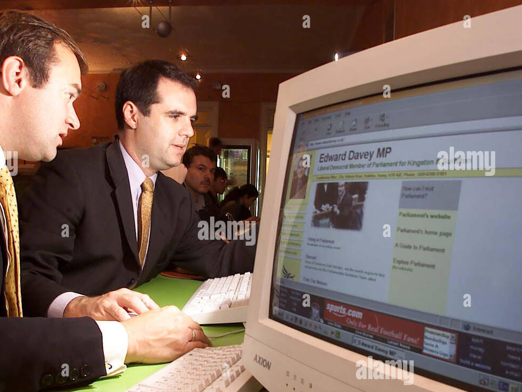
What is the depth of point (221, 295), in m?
1.288
